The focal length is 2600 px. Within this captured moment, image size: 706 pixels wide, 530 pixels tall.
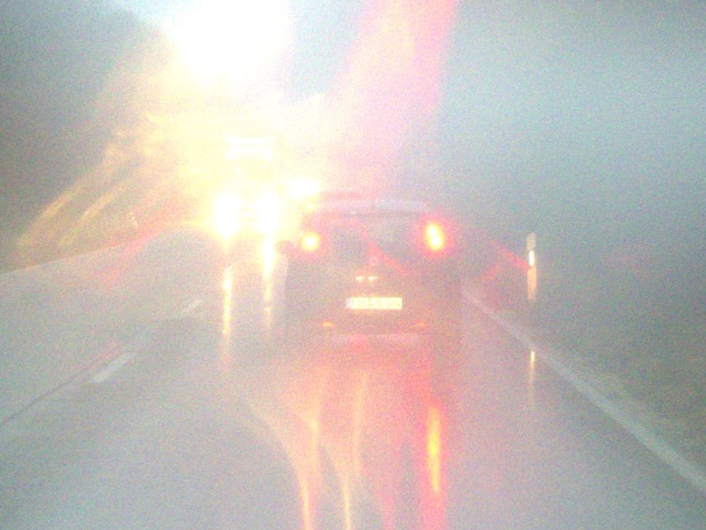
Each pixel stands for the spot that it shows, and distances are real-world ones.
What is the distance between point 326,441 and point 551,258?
1165 cm

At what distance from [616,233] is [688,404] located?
16.1 meters

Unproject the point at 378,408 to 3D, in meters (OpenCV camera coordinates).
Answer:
(0.23, 1.28, 23.29)

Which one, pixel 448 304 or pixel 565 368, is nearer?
pixel 448 304

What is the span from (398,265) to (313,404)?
1.45 m

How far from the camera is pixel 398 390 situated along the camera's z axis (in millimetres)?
23286

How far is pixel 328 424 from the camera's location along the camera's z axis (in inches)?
917

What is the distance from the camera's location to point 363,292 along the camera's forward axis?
2322 cm

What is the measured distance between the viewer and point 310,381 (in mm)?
23212

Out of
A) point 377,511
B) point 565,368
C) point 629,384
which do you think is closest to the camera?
point 629,384

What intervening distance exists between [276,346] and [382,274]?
115 centimetres

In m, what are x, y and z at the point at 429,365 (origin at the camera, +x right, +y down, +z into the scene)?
(0.69, 0.89, 23.28)

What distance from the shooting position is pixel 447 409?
23.3 metres

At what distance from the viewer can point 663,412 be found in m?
18.4

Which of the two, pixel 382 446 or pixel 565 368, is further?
pixel 565 368

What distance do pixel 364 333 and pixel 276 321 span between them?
0.79 m

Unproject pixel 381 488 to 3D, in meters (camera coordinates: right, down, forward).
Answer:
(0.26, 2.00, 23.42)

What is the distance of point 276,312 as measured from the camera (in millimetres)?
23278

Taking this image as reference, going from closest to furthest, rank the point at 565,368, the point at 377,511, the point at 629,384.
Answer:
1. the point at 629,384
2. the point at 377,511
3. the point at 565,368

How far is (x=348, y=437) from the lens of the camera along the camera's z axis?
2328 centimetres

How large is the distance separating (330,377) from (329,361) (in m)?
0.17

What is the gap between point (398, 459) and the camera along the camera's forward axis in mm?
23360

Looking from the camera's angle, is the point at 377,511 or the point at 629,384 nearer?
the point at 629,384
